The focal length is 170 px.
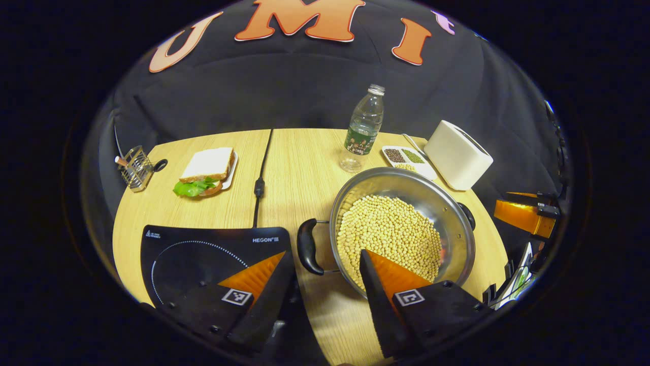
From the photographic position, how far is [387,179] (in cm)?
26.9

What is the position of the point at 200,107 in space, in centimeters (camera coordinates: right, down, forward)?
(-38.6, -27.4, 32.9)

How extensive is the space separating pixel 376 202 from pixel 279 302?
24.4 cm

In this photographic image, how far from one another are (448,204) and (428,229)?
0.212 feet

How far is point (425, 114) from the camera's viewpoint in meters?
0.52

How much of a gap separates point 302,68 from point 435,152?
49.2 centimetres

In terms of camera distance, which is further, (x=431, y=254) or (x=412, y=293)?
(x=431, y=254)

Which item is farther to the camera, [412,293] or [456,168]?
[456,168]

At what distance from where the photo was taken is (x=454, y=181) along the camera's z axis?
13.08 inches

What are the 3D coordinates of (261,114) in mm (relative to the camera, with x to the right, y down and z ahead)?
(-199, -251, 432)

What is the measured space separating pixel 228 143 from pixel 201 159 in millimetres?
131

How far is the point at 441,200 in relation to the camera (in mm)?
245

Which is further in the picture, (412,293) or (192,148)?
(192,148)

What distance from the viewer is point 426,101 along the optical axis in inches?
18.13

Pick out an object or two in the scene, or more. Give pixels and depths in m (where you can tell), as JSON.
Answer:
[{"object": "black induction cooktop", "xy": [193, 249]}, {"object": "steel pot", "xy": [406, 182], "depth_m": 0.271}, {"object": "wire rack", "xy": [134, 166]}, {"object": "water bottle", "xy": [363, 127]}, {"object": "black power cord", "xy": [261, 173]}, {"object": "plate", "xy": [229, 177], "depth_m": 0.267}]

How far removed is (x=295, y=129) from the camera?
460 mm

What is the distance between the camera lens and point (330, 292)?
0.16m

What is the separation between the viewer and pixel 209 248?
0.15 meters
